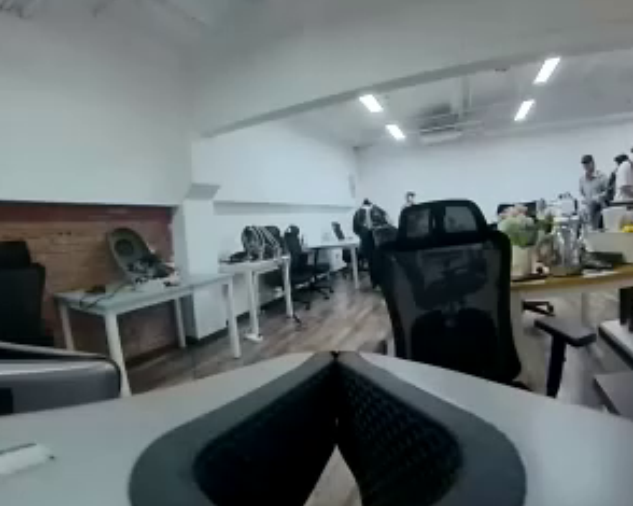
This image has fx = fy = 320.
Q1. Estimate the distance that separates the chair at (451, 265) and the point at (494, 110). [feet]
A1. Approx. 18.5 feet.

